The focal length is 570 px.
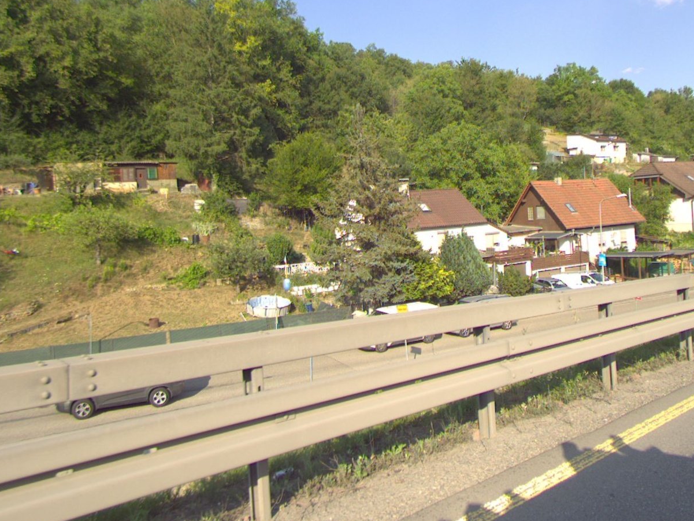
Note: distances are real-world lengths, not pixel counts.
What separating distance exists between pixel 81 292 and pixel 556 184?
42775 millimetres

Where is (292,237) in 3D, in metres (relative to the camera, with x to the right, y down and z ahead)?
(-4.81, -1.90, 50.26)

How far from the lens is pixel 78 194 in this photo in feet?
152

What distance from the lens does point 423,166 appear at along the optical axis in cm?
5938

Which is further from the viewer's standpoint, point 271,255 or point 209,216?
point 209,216

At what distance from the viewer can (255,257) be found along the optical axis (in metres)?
39.7

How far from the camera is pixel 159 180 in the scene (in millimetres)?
54144

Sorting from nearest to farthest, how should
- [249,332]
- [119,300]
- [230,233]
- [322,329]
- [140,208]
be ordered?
[249,332] → [322,329] → [119,300] → [230,233] → [140,208]

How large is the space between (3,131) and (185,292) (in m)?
27.6

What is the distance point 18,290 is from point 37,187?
16605mm

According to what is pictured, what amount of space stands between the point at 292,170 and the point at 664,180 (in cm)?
3793

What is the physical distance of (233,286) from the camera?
41518 millimetres

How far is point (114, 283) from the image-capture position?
3926cm

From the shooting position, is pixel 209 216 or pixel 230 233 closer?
pixel 230 233

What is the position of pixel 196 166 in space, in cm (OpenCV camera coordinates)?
(-1490, -900, 5660)

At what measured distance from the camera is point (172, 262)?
4308cm

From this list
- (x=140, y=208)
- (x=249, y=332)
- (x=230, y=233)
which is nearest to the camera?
(x=249, y=332)

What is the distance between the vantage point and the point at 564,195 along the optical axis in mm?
54478

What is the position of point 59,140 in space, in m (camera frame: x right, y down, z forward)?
(-27.88, -11.24, 55.17)

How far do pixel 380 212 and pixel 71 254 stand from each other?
22708 mm

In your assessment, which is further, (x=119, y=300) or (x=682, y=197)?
(x=682, y=197)

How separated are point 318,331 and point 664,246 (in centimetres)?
4071

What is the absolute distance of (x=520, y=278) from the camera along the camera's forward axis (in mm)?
40284
